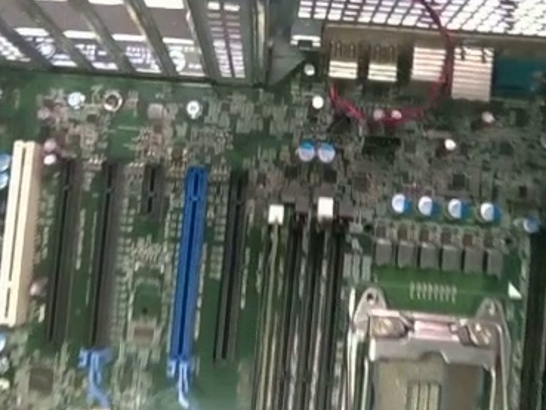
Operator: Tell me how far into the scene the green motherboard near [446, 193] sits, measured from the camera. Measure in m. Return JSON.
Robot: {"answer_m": 0.287}
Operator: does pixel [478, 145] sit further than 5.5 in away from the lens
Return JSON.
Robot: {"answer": true}
